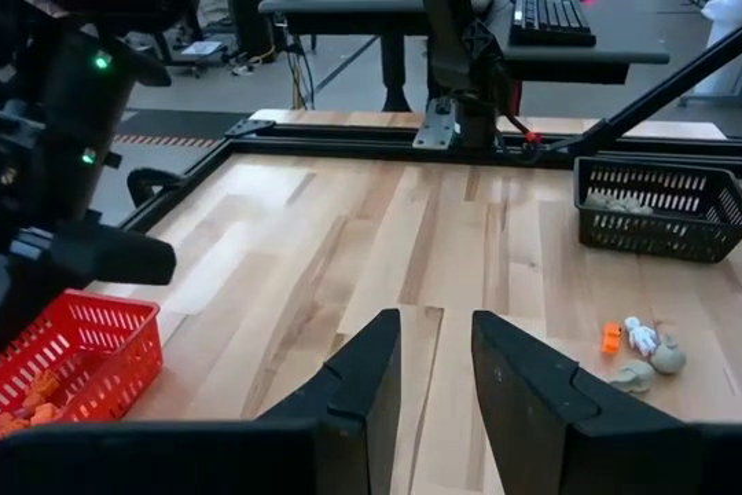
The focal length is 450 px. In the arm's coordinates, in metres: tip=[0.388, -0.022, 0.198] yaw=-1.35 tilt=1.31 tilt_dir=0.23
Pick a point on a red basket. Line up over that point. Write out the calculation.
Red basket: at (88, 341)
Where the gripper would land: below the picture
Gap right in the picture ~ -0.273 m
Gap up in the picture ~ 0.180 m
Picture right, in the arm's axes = (cos(yaw), sin(yaw)) = (cos(-1.35), sin(-1.35)) = (0.219, -0.976)
Picture up, in the arm's axes = (-sin(yaw), cos(yaw)) = (0.976, 0.219)
Move = gap right * picture right + gap up * picture up = -0.273 * (0.219, -0.976) + 0.180 * (0.976, 0.219) = (0.116, 0.306) m
Goal = tip + move = (0.388, -0.022) + (0.116, 0.306) = (0.504, 0.284) m
Length of the move = sqrt(0.116**2 + 0.306**2) = 0.327 m
Lined up before moving (within 0.02 m)? 0.327 >= 0.02, so no
